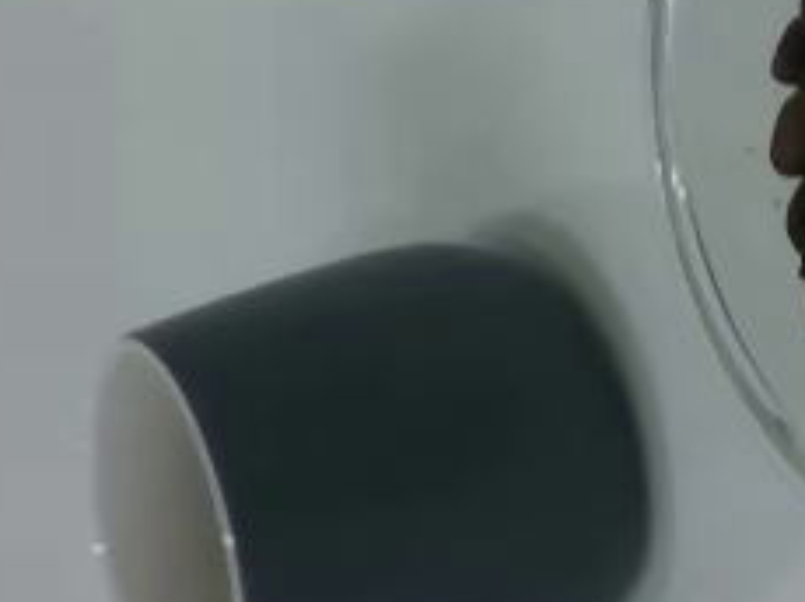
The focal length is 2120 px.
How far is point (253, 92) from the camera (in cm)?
54.5
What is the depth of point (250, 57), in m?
0.54
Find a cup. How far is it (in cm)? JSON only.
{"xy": [372, 488], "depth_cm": 37.4}
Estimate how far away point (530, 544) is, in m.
0.39
